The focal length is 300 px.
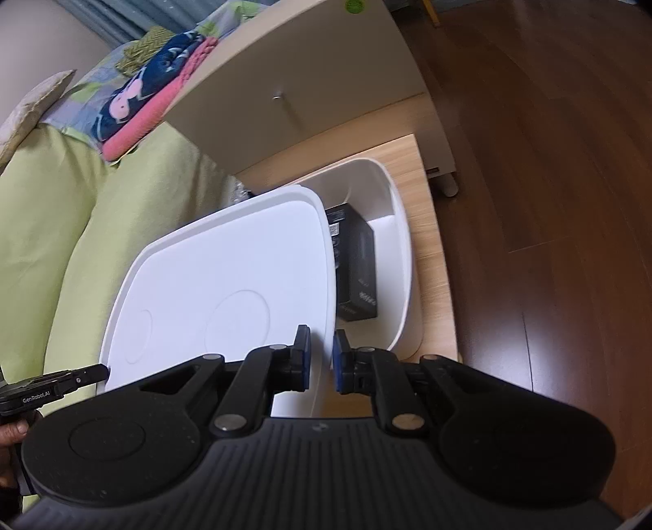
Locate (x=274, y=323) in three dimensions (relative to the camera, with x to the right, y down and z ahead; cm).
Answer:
(-2.5, 3.2, 16.7)

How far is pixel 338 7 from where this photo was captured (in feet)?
0.934

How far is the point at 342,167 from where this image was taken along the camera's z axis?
0.364 metres

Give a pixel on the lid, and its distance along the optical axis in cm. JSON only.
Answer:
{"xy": [228, 277], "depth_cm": 20.6}

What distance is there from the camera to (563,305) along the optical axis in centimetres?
40.4

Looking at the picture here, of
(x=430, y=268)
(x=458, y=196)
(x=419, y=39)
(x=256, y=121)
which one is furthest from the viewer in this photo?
(x=419, y=39)

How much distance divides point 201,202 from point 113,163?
2.272 feet

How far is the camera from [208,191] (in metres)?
0.704

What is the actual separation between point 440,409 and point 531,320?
0.495m

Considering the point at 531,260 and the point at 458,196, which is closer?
the point at 531,260

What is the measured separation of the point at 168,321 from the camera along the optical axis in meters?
0.211

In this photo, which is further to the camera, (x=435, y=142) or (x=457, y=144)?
(x=457, y=144)

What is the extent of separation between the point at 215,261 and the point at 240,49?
1.106 ft

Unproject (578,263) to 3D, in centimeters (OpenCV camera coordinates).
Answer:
(47.3, -0.5, 41.2)

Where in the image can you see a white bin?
(401,253)

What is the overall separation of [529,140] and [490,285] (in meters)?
0.381

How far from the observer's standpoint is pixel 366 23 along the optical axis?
0.303 metres

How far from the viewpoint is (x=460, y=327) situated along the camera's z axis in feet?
1.622

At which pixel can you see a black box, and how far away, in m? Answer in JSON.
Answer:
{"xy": [357, 261], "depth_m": 0.359}

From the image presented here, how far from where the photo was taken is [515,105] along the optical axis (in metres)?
0.610

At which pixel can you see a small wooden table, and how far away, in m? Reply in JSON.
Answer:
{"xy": [436, 261], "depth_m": 0.360}
